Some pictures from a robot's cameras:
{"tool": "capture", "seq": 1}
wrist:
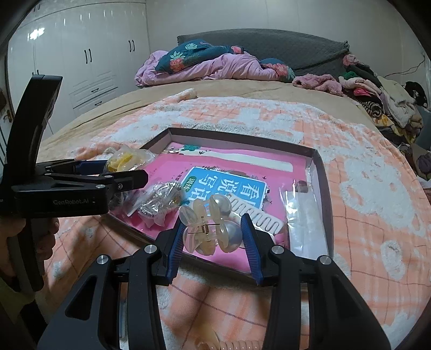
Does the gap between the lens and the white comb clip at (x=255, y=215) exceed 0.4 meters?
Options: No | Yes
No
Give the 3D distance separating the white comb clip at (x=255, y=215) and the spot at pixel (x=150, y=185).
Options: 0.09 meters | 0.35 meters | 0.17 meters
0.17 meters
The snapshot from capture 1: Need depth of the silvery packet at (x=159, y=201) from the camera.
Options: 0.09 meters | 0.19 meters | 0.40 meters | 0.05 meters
0.19 meters
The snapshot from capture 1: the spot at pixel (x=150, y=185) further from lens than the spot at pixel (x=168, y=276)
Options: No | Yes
Yes
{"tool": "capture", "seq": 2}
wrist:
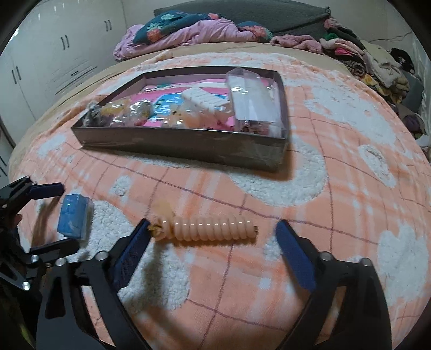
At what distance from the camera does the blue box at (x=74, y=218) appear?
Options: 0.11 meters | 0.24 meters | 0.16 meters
0.11 meters
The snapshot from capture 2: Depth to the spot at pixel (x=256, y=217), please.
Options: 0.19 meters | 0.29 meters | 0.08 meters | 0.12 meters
0.12 meters
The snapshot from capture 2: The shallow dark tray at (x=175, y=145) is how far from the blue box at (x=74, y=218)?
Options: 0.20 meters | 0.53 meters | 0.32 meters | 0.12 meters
0.12 meters
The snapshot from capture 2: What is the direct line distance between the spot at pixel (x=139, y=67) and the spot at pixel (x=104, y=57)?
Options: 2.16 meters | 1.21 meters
2.16 meters
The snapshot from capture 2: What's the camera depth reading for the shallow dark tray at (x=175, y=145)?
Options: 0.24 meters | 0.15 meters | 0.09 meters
0.15 meters
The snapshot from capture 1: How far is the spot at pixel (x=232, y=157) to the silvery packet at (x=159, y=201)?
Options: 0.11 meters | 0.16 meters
0.16 meters
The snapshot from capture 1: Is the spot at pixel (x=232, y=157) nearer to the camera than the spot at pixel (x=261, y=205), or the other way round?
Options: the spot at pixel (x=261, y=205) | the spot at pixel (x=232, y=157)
the spot at pixel (x=261, y=205)
